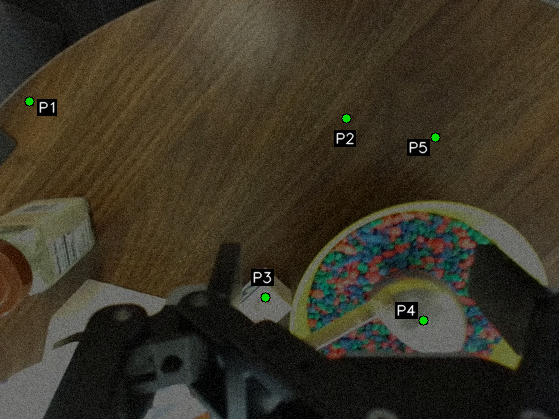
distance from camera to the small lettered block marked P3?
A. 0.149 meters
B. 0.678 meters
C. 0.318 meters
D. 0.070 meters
C

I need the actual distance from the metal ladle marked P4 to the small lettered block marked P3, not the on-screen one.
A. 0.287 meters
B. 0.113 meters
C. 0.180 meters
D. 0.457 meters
B

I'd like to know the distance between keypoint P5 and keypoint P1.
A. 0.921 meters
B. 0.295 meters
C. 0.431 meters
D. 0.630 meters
B

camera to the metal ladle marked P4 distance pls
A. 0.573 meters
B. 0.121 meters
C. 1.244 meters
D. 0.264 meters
D

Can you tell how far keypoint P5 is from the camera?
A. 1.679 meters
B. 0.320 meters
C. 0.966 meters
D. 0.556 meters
B

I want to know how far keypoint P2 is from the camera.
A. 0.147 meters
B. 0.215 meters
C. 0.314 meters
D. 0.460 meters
C

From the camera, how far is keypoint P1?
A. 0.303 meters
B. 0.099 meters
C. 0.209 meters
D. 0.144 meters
A

